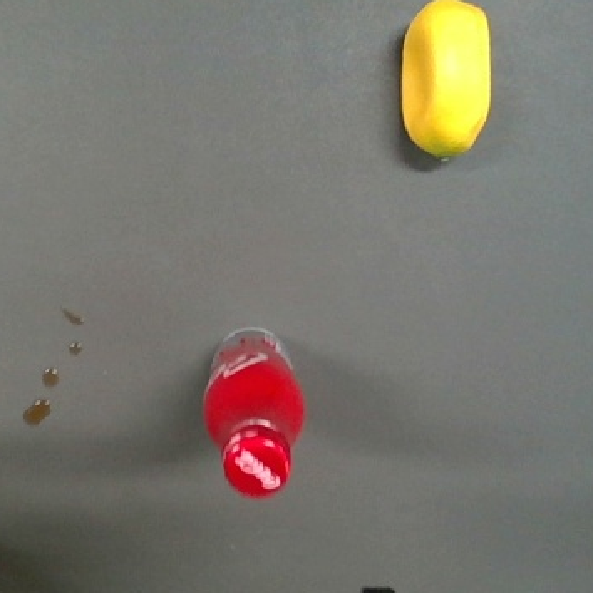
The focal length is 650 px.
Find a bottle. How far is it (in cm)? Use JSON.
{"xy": [253, 399], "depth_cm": 29.2}
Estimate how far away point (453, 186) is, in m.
0.402
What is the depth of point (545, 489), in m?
0.447
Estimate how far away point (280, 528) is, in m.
0.463
